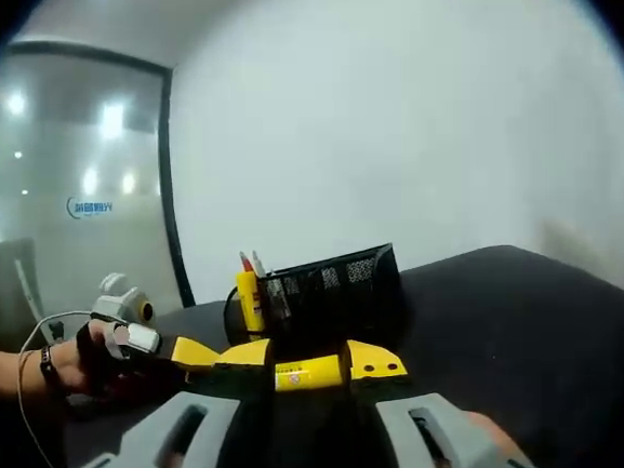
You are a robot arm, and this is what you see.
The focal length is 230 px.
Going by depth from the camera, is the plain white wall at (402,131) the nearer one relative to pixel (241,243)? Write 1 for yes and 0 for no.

1

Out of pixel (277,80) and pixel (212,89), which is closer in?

pixel (277,80)

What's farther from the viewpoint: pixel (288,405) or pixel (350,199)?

pixel (350,199)

